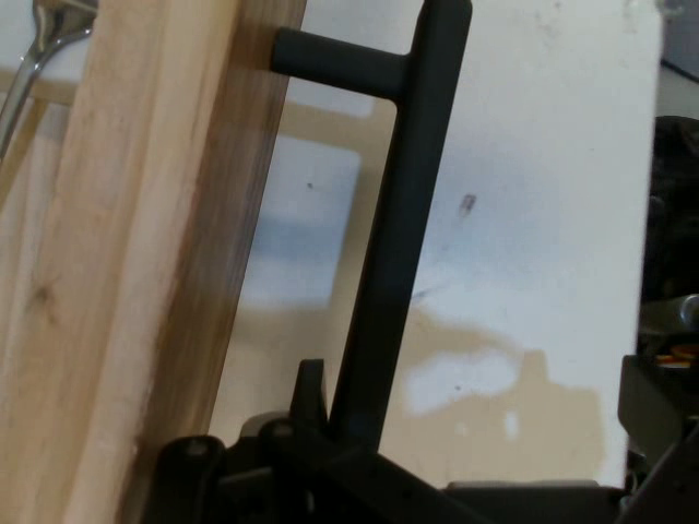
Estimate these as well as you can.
Where in the image do you see a handle, and how far from the camera (in centimetres)? column 392, row 273, 16.3 cm
What's the distance from my viewpoint to the surface at column 560, row 22? I need it in centimetres. Tell me briefly. 27.0 cm.
Now find how far the surface at column 543, row 98 is from the surface at column 596, row 283. I need it in centimetres. Answer in a sentence. The distance is about 7.7 cm.
